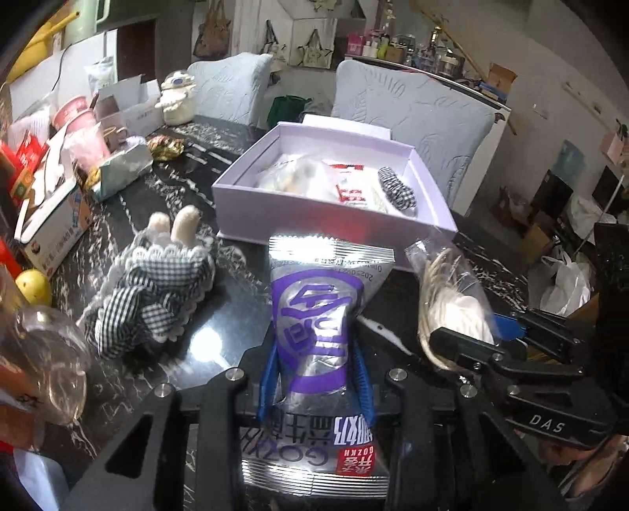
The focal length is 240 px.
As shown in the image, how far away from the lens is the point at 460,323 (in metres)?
0.136

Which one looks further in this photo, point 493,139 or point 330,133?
point 493,139

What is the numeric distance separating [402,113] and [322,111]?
163.2cm

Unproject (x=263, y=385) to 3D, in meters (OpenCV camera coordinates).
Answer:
(-0.017, 0.041, 0.075)

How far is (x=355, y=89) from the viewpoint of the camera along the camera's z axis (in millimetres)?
534

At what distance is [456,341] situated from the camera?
0.390ft

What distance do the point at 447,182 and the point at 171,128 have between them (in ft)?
2.462

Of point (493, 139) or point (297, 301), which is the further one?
point (493, 139)

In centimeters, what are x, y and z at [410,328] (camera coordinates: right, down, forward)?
(8.1, 5.2, 18.6)

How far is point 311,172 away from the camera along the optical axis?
0.244 meters

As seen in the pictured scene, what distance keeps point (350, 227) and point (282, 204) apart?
0.060m

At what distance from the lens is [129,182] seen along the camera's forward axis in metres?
0.293

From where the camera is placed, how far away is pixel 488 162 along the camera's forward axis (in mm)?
1125

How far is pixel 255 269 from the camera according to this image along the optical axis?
211 mm

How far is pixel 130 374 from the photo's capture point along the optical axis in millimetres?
129

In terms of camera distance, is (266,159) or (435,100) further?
(435,100)

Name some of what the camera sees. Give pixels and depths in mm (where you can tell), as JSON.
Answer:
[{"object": "clear bag", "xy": [447, 291]}, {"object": "silver-and-purple snack packet", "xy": [314, 310], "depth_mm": 96}, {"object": "lilac box", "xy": [314, 212], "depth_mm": 196}, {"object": "black marble table", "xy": [219, 298], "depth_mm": 187}]

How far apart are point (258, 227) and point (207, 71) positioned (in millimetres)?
797
